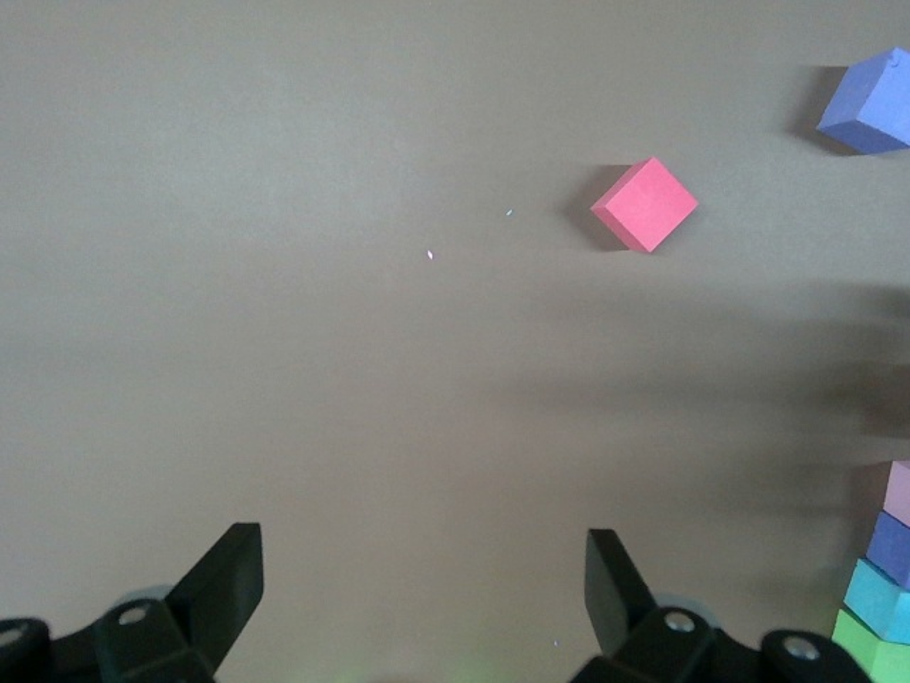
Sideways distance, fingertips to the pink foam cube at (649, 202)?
right by 18.0 cm
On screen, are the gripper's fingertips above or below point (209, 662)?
above
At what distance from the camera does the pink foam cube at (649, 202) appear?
49.2 cm
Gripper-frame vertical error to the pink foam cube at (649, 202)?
up by 16.2 cm
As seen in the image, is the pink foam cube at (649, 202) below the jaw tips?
no
